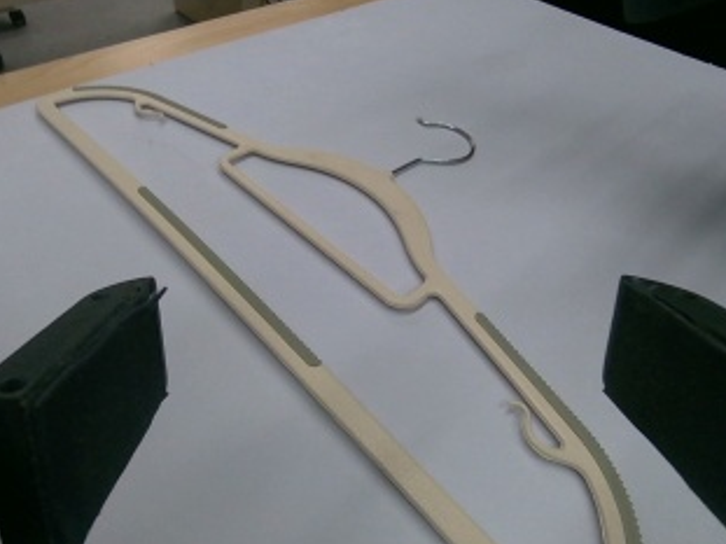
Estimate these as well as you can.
The spot at pixel (131, 241) is at a depth of 26 centimetres.
The spot at pixel (260, 379) is at a depth of 21 centimetres.
The spot at pixel (57, 180) is at a depth of 28 centimetres.
The spot at pixel (227, 421) is at a depth of 20 centimetres.
The spot at pixel (717, 370) is at a depth of 7 centimetres.
